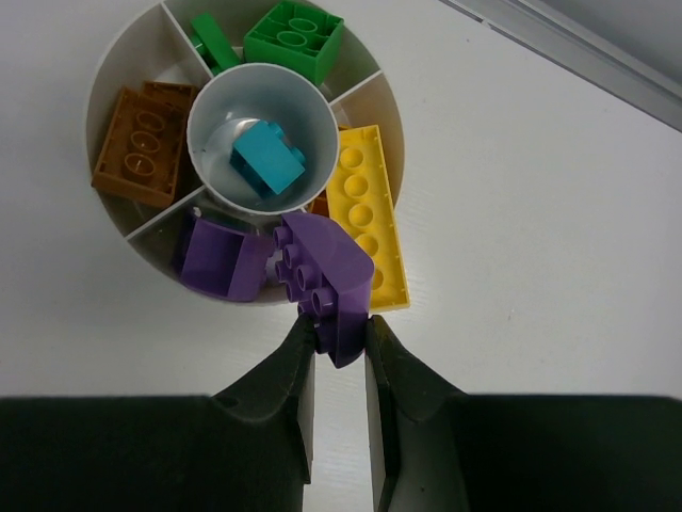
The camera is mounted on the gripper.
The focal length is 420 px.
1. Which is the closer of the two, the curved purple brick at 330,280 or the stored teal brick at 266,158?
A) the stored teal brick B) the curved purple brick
B) the curved purple brick
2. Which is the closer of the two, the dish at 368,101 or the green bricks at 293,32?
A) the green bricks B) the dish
A) the green bricks
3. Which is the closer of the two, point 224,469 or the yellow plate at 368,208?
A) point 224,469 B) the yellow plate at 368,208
A) point 224,469
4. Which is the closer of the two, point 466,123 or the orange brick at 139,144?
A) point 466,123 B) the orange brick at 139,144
B) the orange brick at 139,144
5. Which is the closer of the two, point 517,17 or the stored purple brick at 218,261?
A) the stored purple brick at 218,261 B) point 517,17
A) the stored purple brick at 218,261
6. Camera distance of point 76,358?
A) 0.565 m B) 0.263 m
B) 0.263 m
